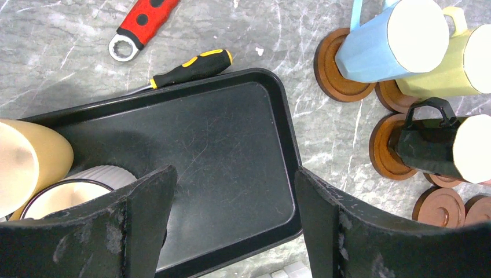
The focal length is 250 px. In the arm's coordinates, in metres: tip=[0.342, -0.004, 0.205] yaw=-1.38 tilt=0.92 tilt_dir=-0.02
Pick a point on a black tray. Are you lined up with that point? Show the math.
Black tray: pixel (208, 125)
Going straight down, the gripper lands at: (201, 153)
Gap right in the picture: about 0.008 m
Gap up in the picture: about 0.037 m
Picture right, in the arm's axes = (cos(yaw), sin(yaw)) = (cos(-1.38), sin(-1.38)) = (0.190, -0.982)
Picture up, in the arm's axes = (-sin(yaw), cos(yaw)) = (0.982, 0.190)
Move = gap right * picture right + gap up * picture up = 0.008 * (0.190, -0.982) + 0.037 * (0.982, 0.190) = (0.038, -0.001) m
Target = tip + move = (0.342, -0.004) + (0.038, -0.001) = (0.380, -0.005) m
Length of the move = sqrt(0.038^2 + (-0.001)^2) = 0.038 m
Lined up (within 0.02 m)? 0.038 >= 0.02, so no
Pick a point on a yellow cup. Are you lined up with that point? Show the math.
Yellow cup: pixel (459, 77)
Going straight down, the gripper lands at: (201, 153)
Gap right in the picture: about 0.294 m
Gap up in the picture: about 0.097 m
Picture right, in the arm's axes = (cos(yaw), sin(yaw)) = (cos(-1.38), sin(-1.38)) = (0.190, -0.982)
Picture up, in the arm's axes = (-sin(yaw), cos(yaw)) = (0.982, 0.190)
Move = gap right * picture right + gap up * picture up = 0.294 * (0.190, -0.982) + 0.097 * (0.982, 0.190) = (0.151, -0.270) m
Target = tip + move = (0.342, -0.004) + (0.151, -0.270) = (0.493, -0.274) m
Length of the move = sqrt(0.151^2 + (-0.270)^2) = 0.309 m
Lined up (within 0.02 m)? 0.309 >= 0.02, so no
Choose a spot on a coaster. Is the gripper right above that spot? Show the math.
Coaster: pixel (387, 164)
Going straight down, the gripper lands at: (201, 153)
Gap right in the picture: about 0.296 m
Gap up in the picture: about -0.017 m
Picture right, in the arm's axes = (cos(yaw), sin(yaw)) = (cos(-1.38), sin(-1.38)) = (0.190, -0.982)
Picture up, in the arm's axes = (-sin(yaw), cos(yaw)) = (0.982, 0.190)
Move = gap right * picture right + gap up * picture up = 0.296 * (0.190, -0.982) + (-0.017) * (0.982, 0.190) = (0.040, -0.294) m
Target = tip + move = (0.342, -0.004) + (0.040, -0.294) = (0.382, -0.298) m
Length of the move = sqrt(0.040^2 + (-0.294)^2) = 0.297 m
Lined up (within 0.02 m)? 0.297 >= 0.02, so no
